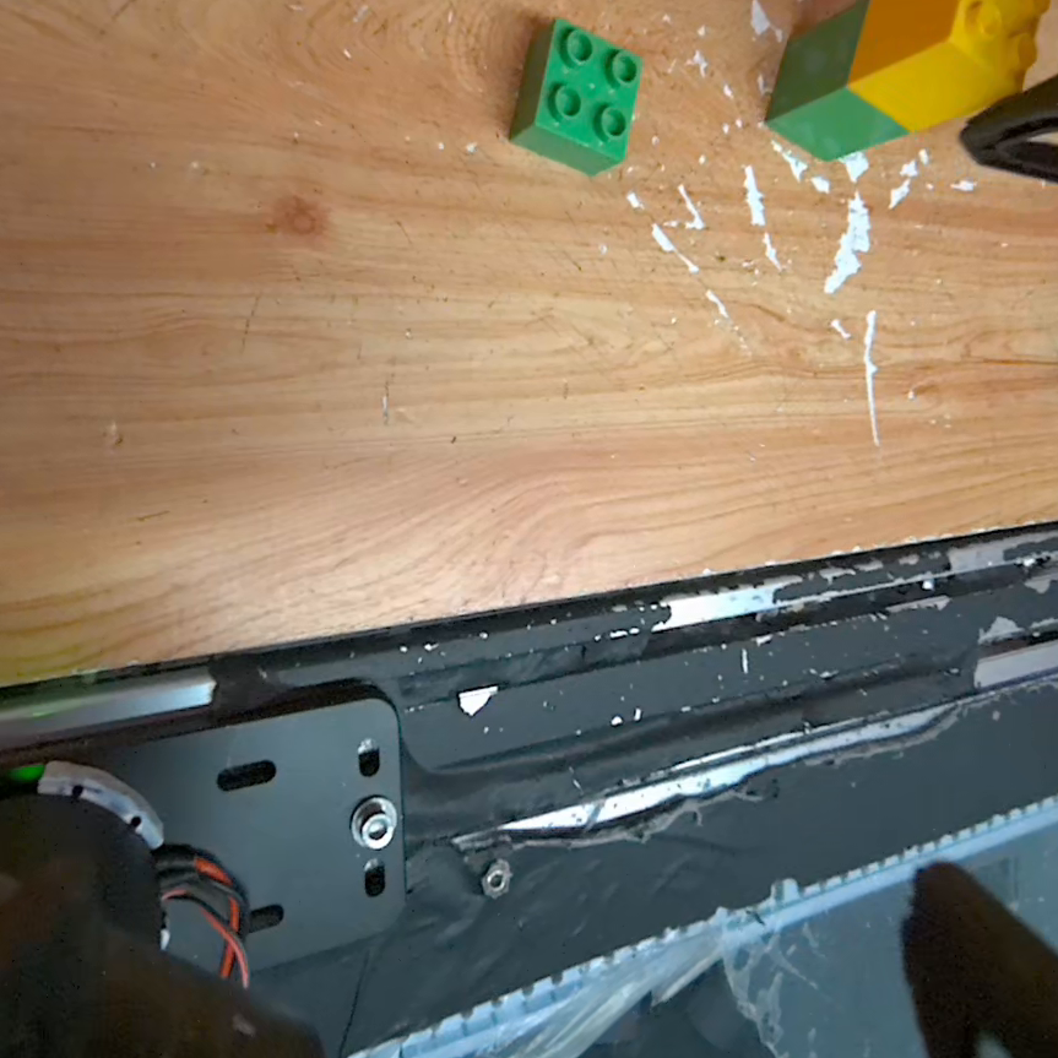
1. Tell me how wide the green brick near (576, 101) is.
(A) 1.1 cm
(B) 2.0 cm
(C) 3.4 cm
(C) 3.4 cm
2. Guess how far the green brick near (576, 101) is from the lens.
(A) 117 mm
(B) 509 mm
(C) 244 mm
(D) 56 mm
(C) 244 mm
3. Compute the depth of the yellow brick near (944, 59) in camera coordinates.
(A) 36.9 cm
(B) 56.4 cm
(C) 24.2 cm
(C) 24.2 cm
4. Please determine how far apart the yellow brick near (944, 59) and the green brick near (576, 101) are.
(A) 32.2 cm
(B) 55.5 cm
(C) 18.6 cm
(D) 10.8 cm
(D) 10.8 cm
